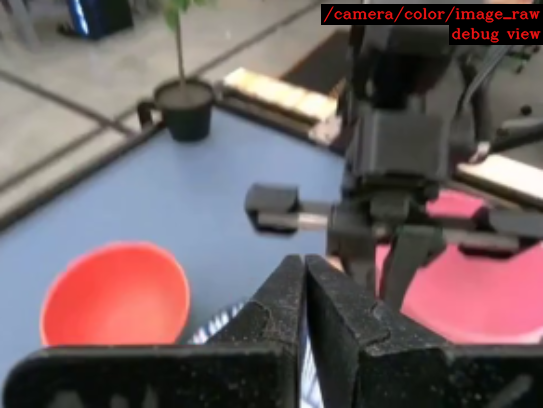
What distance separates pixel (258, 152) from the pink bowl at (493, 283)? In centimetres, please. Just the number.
56

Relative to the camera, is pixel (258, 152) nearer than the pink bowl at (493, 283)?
no

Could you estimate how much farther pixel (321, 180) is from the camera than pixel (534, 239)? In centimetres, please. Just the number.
50

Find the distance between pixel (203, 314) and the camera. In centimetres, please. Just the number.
51

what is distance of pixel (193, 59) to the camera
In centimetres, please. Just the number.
287

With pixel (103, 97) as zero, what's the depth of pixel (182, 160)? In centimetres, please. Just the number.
-165

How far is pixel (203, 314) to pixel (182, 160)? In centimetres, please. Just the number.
37

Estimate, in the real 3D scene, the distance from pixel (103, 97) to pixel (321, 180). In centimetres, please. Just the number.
218

